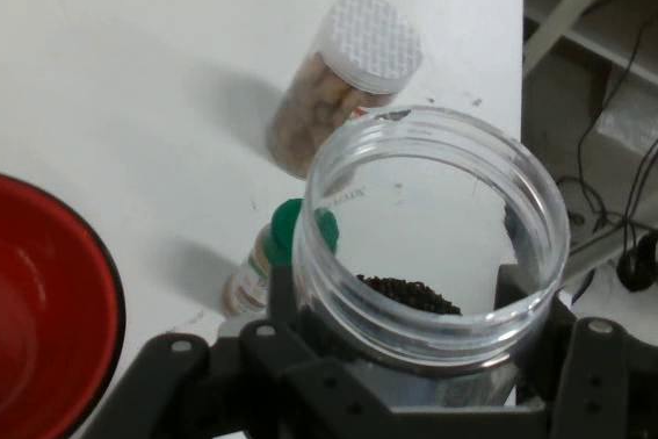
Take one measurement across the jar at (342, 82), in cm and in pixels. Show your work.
Real size ≈ 13.3 cm
Edges: (282, 168), (395, 8)
Size in the image = sqrt((395 - 282)^2 + (168 - 8)^2) = 196 px
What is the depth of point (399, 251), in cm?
18.6
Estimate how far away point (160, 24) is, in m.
0.527
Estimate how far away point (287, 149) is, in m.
0.488
